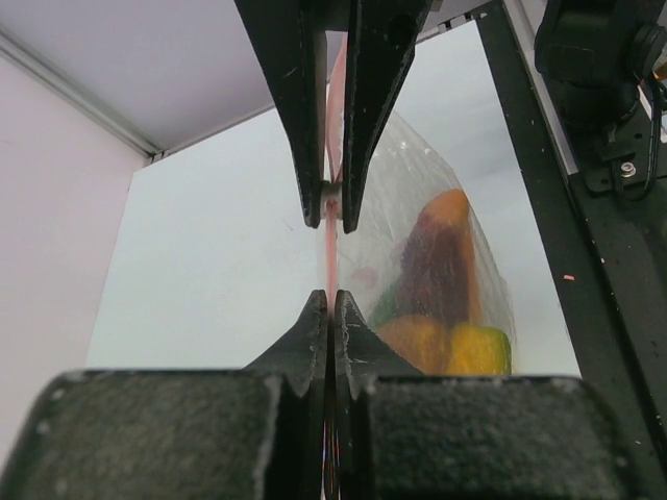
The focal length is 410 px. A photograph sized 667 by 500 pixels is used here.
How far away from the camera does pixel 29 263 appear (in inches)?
24.35

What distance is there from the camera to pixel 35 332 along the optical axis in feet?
1.972

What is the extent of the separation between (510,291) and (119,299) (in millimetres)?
606

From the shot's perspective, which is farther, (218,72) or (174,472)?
(218,72)

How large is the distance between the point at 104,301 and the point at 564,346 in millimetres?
689

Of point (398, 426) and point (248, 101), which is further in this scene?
point (248, 101)

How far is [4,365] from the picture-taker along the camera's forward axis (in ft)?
1.826

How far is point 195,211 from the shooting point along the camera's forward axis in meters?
0.687

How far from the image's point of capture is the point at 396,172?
512 millimetres

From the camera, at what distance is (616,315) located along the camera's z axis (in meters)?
0.354

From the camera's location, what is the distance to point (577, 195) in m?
0.407

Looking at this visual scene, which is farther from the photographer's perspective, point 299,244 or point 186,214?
point 186,214

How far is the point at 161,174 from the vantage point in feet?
2.582

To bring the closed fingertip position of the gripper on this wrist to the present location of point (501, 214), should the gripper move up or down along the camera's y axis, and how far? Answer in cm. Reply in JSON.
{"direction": "up", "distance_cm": 6.0}

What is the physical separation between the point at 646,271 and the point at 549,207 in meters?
0.108

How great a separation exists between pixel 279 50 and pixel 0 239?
67.5 centimetres

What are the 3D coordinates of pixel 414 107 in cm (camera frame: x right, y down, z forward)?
(10.6, -20.0, 55.9)

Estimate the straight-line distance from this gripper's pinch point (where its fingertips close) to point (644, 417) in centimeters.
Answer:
31.5

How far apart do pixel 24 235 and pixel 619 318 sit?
30.73 inches

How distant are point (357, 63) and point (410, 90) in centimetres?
50.2

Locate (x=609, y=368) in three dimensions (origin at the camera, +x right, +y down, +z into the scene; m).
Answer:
(0.230, 0.097, 0.340)

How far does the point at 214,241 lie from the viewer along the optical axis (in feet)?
2.080

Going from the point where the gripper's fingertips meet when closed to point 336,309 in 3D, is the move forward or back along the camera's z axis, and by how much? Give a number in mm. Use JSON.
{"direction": "back", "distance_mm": 27}

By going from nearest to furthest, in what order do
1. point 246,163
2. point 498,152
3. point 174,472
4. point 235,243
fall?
1. point 174,472
2. point 498,152
3. point 235,243
4. point 246,163

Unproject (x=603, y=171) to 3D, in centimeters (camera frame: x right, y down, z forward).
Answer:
(26.2, -8.0, 39.6)

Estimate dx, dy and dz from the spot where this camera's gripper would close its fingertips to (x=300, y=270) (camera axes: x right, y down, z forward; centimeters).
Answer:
(-4.6, 0.5, 38.2)

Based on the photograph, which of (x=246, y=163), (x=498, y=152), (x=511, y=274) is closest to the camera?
(x=511, y=274)
